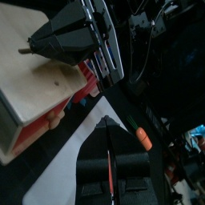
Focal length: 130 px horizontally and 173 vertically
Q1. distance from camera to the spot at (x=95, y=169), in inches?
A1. 2.8 inches

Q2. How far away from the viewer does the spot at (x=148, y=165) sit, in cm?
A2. 7.1 centimetres

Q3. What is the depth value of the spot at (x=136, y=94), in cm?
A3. 63.0 centimetres

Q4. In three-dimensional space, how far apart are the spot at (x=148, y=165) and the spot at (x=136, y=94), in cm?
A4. 58.0 centimetres

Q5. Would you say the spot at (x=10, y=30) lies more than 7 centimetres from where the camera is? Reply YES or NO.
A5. YES

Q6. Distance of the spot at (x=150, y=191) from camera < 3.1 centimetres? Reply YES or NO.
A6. NO

